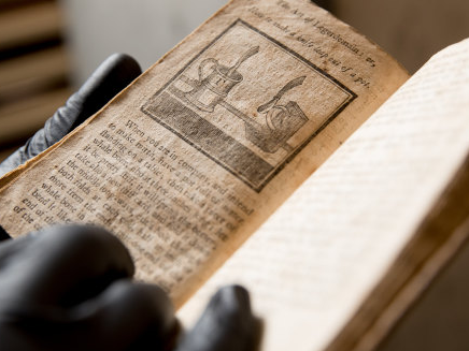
Could you tell me the width of the woodcut illustration @ (247,102)? Answer in a sentence.
Answer: The woodcut illustration @ (247,102) is roughly 62 millimetres across.
